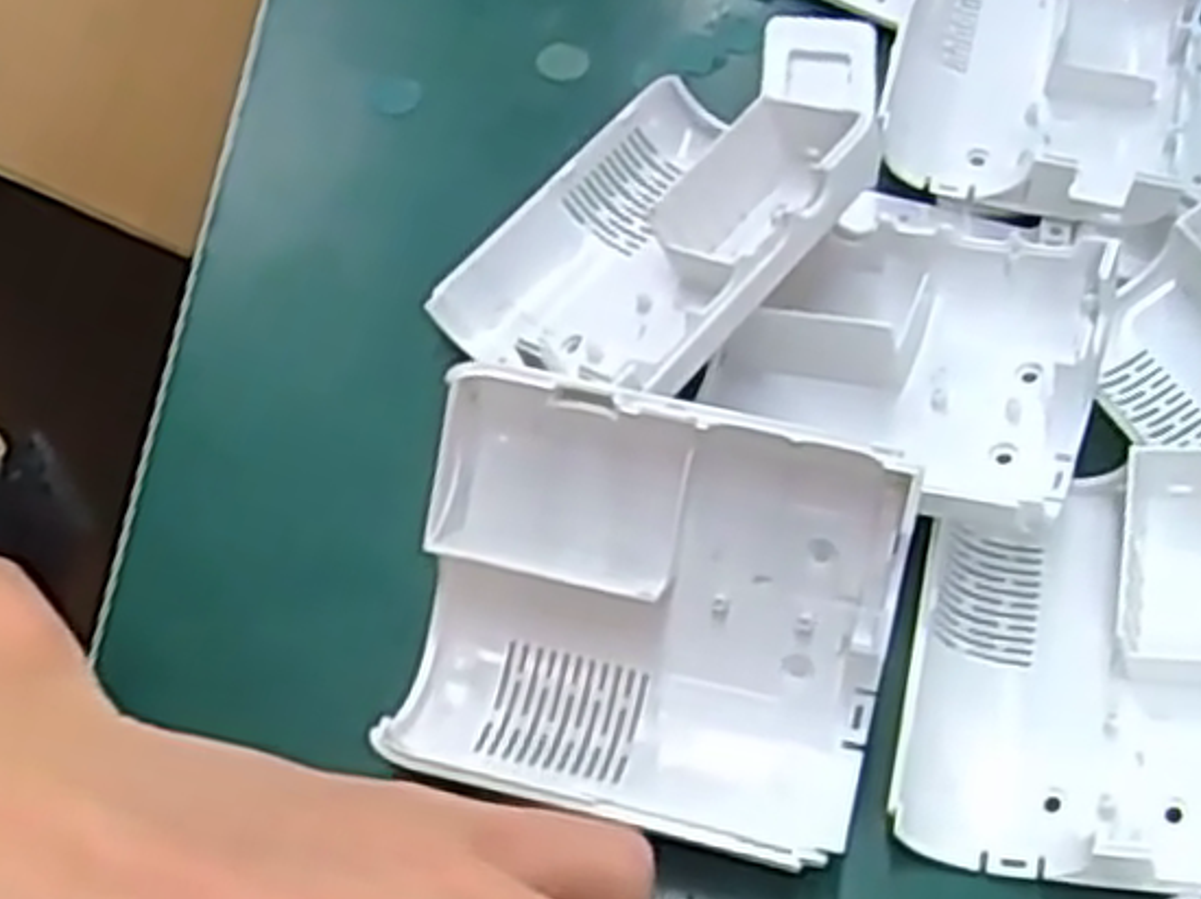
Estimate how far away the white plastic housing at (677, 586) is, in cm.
23.9
